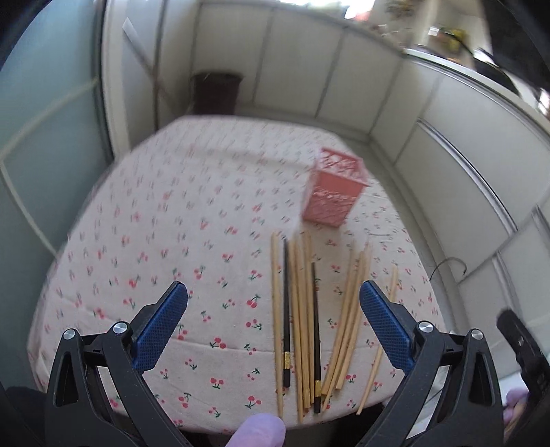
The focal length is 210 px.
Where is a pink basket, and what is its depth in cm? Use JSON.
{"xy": [337, 180], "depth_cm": 27.1}
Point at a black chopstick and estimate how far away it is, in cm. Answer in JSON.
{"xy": [287, 267], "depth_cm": 27.4}
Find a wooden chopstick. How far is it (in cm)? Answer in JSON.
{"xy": [394, 270], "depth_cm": 30.6}
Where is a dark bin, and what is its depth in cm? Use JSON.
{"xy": [215, 89], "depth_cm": 79.8}
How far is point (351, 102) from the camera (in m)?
1.106
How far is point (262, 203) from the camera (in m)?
0.343
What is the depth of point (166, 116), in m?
0.809
